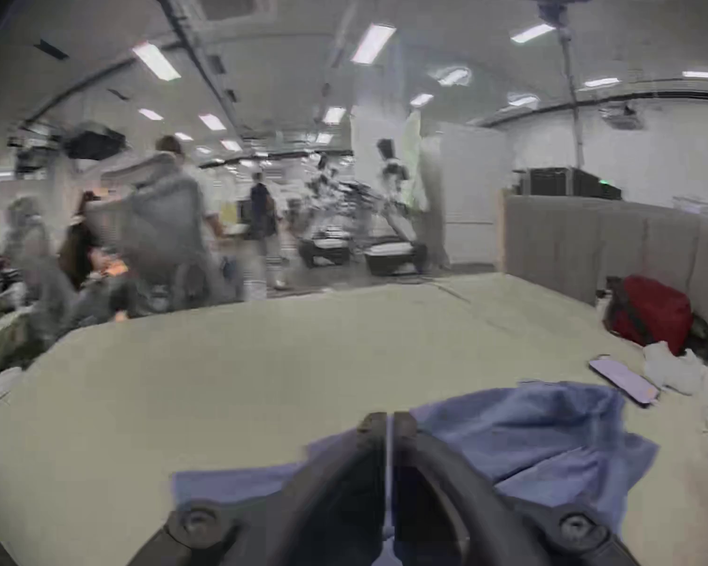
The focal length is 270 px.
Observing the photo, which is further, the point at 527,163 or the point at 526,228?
the point at 527,163

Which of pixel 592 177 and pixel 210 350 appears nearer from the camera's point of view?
pixel 210 350

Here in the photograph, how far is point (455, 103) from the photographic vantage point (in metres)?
5.928

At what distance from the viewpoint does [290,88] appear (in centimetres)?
555.2

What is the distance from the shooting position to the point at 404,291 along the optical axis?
35.18 inches

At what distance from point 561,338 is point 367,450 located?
62.9 centimetres

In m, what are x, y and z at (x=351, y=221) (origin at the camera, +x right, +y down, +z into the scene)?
(-0.051, -0.901, 3.845)

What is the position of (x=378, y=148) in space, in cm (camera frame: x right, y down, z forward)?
(23.3, -147.4, 269.2)

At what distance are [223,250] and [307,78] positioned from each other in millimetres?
6420

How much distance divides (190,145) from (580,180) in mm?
9178

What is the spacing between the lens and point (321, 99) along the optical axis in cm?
584.0

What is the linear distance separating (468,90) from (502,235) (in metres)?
7.322

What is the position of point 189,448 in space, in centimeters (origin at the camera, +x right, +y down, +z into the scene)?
(-24.3, 22.6, 29.0)

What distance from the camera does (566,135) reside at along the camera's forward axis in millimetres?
4360

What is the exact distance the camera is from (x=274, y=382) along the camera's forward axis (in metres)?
0.447

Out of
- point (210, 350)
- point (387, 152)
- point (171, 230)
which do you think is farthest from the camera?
point (387, 152)

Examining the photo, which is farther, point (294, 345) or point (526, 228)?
point (526, 228)

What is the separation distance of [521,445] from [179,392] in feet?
1.830

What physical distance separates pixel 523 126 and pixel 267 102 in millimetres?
6945

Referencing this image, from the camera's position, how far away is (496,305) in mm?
713

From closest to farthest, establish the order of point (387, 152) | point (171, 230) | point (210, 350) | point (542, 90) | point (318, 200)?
point (210, 350)
point (171, 230)
point (387, 152)
point (318, 200)
point (542, 90)

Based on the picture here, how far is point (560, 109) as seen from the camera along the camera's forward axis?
432.9 cm

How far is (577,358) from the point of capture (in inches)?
15.85
